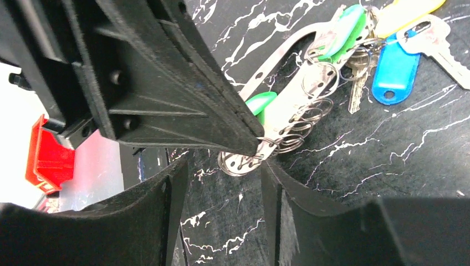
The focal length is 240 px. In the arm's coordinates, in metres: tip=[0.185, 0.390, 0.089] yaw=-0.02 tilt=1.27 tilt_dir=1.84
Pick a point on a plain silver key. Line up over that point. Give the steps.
Plain silver key: at (428, 42)
Going straight down, the gripper lands at: (282, 173)
Gap right in the image ≈ 0.111 m
Gap up in the image ≈ 0.070 m
Image right, in the arm's axes = (cos(yaw), sin(yaw)) = (cos(-0.02), sin(-0.02)) = (1.000, -0.020)
Image up, in the arm's axes = (-sin(yaw), cos(yaw)) = (0.020, 1.000)
Move = gap right * image right + gap up * image up = 0.111 * (1.000, -0.020) + 0.070 * (0.020, 1.000) = (0.112, 0.068) m
Goal = tip + move = (0.185, 0.390) + (0.112, 0.068) = (0.297, 0.458) m
Distance to move = sqrt(0.112^2 + 0.068^2) = 0.131 m
Lined up before moving (within 0.02 m)? 0.131 >= 0.02, so no
